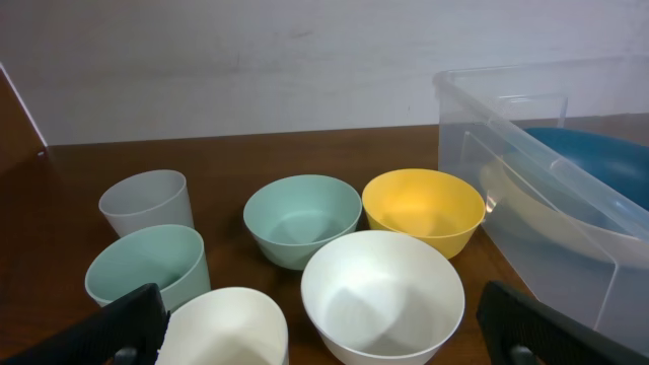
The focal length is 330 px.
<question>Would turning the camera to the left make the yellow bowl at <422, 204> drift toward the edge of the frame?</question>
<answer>yes</answer>
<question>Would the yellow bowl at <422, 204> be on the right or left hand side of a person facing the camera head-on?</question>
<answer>left</answer>
